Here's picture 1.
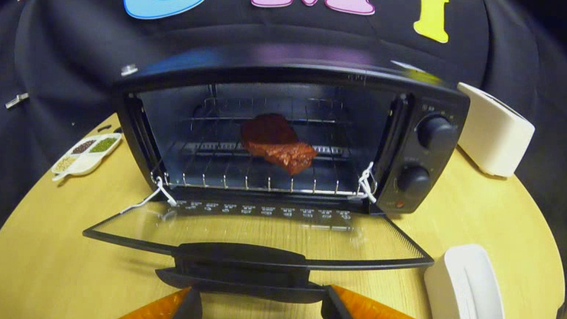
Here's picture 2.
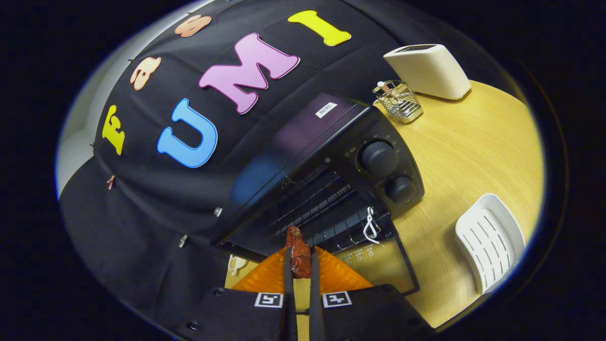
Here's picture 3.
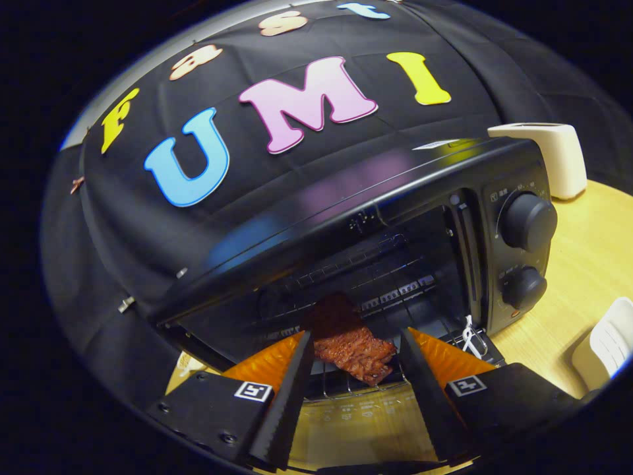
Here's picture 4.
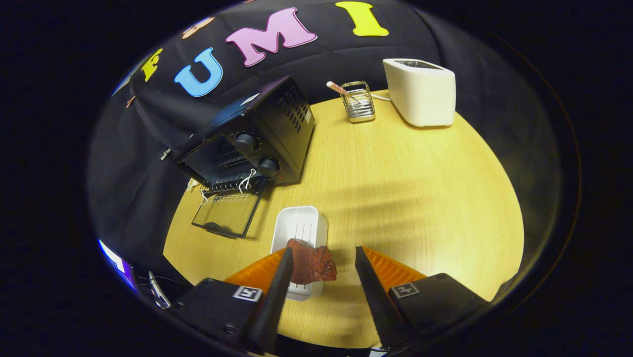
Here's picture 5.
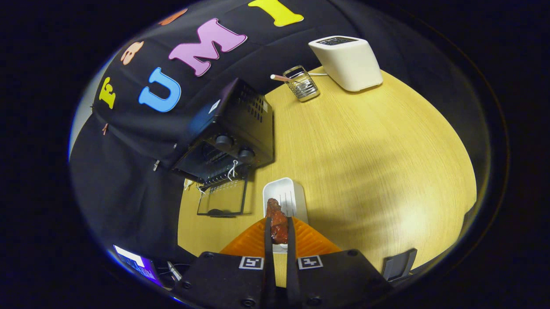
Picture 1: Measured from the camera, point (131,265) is 20.8 cm away.
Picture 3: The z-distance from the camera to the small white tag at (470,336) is 12.6 cm.
